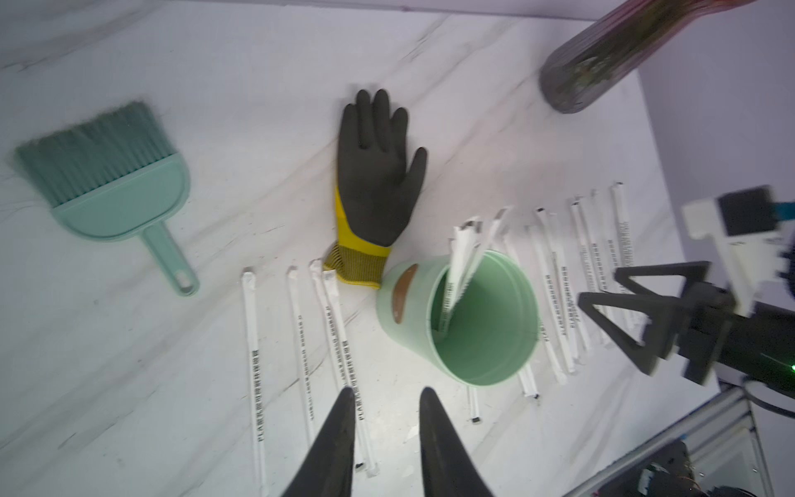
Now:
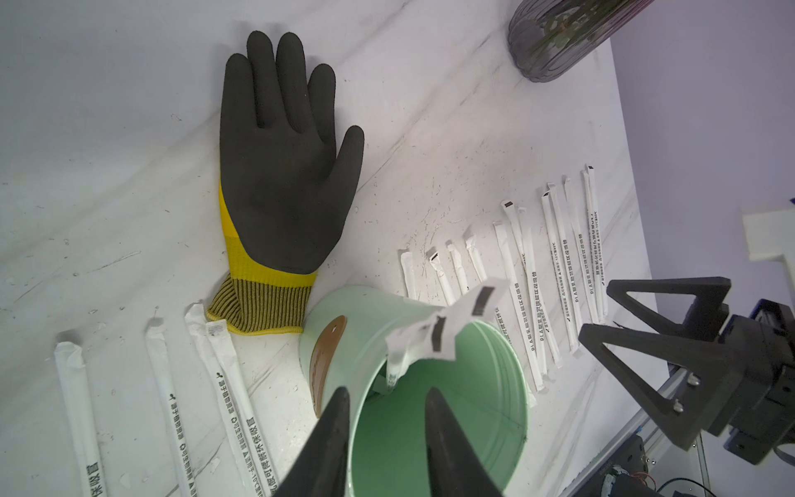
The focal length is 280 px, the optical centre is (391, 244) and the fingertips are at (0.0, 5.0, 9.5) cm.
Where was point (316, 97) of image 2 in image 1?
[396, 129]
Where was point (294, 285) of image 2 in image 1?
[376, 254]
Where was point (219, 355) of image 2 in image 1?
[329, 294]
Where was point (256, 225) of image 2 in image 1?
[355, 211]
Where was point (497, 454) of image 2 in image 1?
[517, 355]
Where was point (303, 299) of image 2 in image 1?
[381, 265]
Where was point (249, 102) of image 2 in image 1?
[355, 133]
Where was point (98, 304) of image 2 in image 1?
[264, 253]
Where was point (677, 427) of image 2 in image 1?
[641, 358]
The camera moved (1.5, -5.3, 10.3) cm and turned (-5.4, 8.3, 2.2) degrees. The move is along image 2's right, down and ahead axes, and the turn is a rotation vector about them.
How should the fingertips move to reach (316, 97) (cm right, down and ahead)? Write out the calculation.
Same point in image 1: (396, 129)
Lens distortion: small
Corrected for the turn = (396, 129) rotated by (5.4, -8.3, -2.2) degrees = (349, 96)
Parallax in x = 349 - 316 = 33 px
Pixels from centre = 349 - 391 = -42 px
Depth = (focal length · move right - pixels from centre · move ahead) / parallax = (280 · 1.5 - (-42) · 10.3) / 33 = (420 - (-432.6)) / 33 = 852.6 / 33 = 25.8 cm
Right of the camera ≈ -6.8 cm
Down from the camera ≈ -12.8 cm
From the fingertips = (right, down, depth) - fingertips = (-6.8, -12.8, 25.8) - (0.0, 5.0, 9.5) = (-6.8, -17.8, 16.3) cm
Between the fingers? no
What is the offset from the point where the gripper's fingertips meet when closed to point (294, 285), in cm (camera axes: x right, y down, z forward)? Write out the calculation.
Same point in image 1: (376, 254)
Lens distortion: small
Corrected for the turn = (376, 254) rotated by (5.4, -8.3, -2.2) degrees = (335, 229)
Parallax in y = 229 - 285 = -56 px
Pixels from centre = 229 - 244 = -15 px
Depth = (focal length · move down - pixels from centre · move ahead) / parallax = (280 · (-5.3) - (-15) · 10.3) / (-56) = (-1484 - (-154.5)) / (-56) = -1329.5 / (-56) = 23.7 cm
Right of the camera ≈ -8.2 cm
Down from the camera ≈ 3.2 cm
From the fingertips = (right, down, depth) - fingertips = (-8.2, 3.2, 23.7) - (0.0, 5.0, 9.5) = (-8.2, -1.8, 14.2) cm
Between the fingers? no
